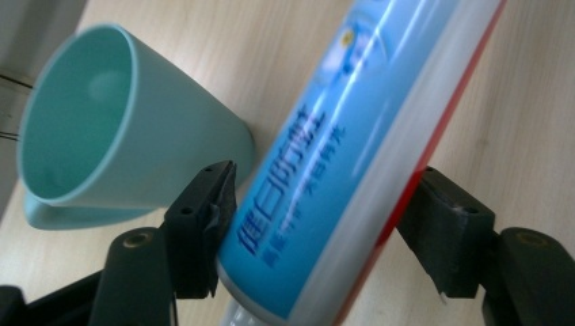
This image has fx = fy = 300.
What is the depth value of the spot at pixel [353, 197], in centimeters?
8.0 centimeters
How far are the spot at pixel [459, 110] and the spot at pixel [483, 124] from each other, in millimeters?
14 millimeters
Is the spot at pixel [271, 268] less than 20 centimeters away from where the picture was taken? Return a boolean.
true
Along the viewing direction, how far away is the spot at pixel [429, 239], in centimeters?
8.1 centimeters
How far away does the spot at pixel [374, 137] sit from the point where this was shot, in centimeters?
8.0 centimeters
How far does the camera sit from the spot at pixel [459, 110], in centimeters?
15.8 centimeters
